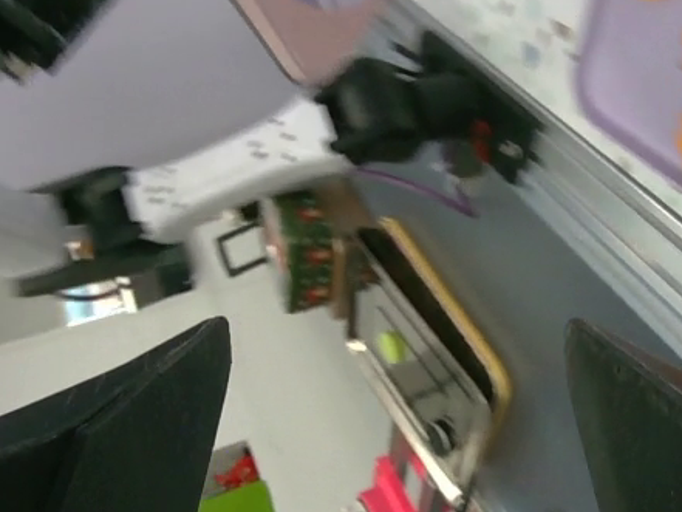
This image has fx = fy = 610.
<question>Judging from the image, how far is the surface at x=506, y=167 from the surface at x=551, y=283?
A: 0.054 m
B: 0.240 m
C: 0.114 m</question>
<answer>C</answer>
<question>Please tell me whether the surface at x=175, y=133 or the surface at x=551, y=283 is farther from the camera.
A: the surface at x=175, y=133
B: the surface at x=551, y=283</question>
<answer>A</answer>
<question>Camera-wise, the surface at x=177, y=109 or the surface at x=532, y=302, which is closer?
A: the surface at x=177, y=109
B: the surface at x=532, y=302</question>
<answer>B</answer>
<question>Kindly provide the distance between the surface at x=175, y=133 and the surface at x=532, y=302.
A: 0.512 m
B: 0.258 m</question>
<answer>A</answer>
